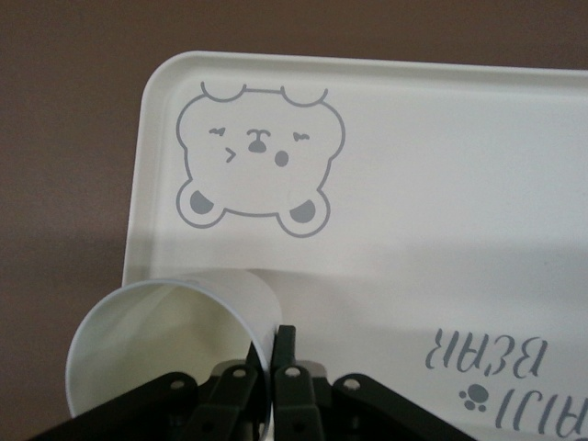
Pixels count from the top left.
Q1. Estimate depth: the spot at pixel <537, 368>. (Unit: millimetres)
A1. about 199 mm

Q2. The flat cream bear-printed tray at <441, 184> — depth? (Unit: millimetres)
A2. about 207 mm

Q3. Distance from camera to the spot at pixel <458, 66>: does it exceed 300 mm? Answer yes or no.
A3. no

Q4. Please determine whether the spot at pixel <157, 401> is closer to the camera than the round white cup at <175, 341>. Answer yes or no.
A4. yes

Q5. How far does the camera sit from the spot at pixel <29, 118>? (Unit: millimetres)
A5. about 234 mm

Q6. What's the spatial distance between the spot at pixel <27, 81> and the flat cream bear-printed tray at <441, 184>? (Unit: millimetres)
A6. about 275 mm

